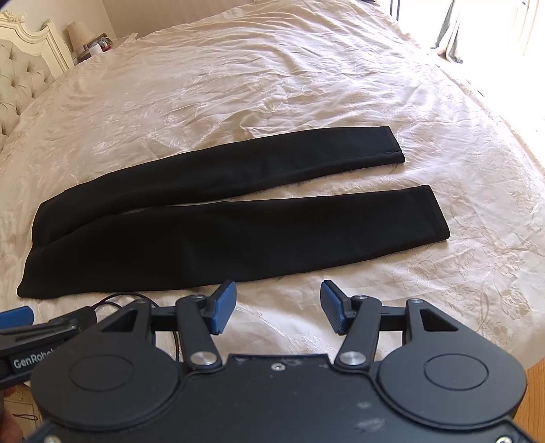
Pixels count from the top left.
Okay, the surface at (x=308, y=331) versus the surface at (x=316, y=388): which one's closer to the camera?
The surface at (x=316, y=388)
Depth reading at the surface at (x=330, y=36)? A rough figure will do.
Roughly 27 in
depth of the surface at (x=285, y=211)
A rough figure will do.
Roughly 14 in
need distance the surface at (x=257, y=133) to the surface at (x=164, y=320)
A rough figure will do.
Roughly 17 in
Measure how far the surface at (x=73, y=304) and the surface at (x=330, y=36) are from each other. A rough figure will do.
Roughly 40 in
